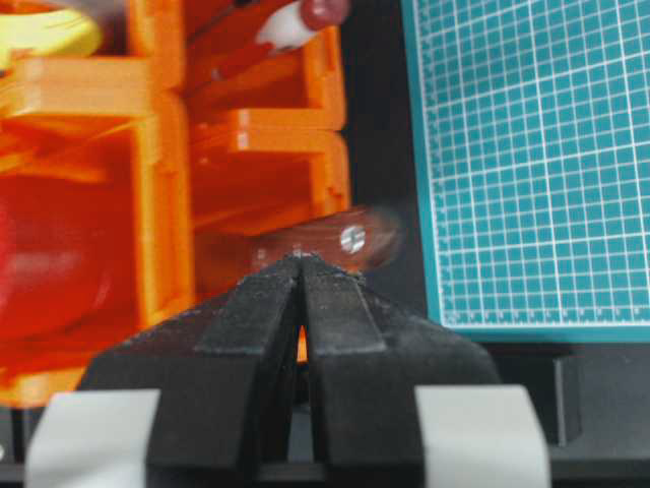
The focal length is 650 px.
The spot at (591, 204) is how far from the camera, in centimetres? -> Looking through the camera, the spot at (591, 204) is about 37.8 centimetres away.
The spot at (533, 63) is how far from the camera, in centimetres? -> Looking through the camera, the spot at (533, 63) is about 40.2 centimetres away.
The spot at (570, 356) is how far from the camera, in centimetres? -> Looking through the camera, the spot at (570, 356) is about 38.3 centimetres away.
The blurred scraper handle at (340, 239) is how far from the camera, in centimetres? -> Looking through the camera, the blurred scraper handle at (340, 239) is about 26.1 centimetres away.
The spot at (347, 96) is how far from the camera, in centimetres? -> Looking through the camera, the spot at (347, 96) is about 49.6 centimetres away.
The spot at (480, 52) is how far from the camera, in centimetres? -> Looking through the camera, the spot at (480, 52) is about 42.5 centimetres away.
